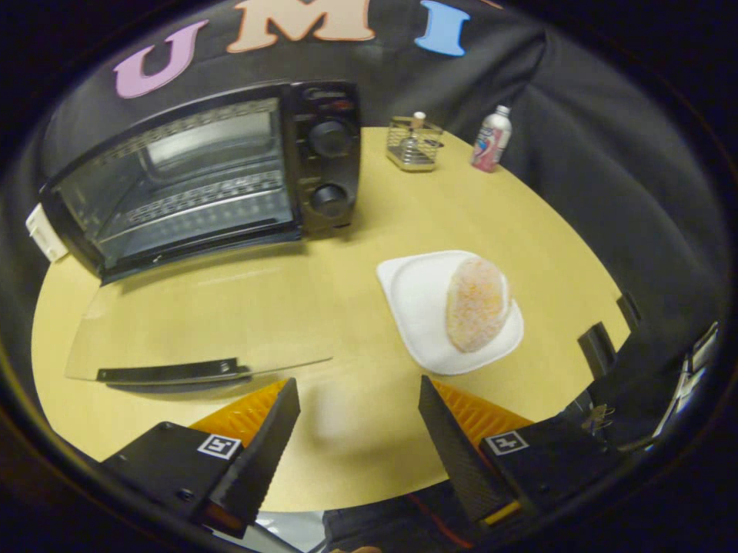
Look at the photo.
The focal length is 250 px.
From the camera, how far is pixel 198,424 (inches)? 2.8
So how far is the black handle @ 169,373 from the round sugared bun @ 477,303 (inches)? 11.2
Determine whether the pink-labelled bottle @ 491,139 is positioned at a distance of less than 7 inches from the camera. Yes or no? no
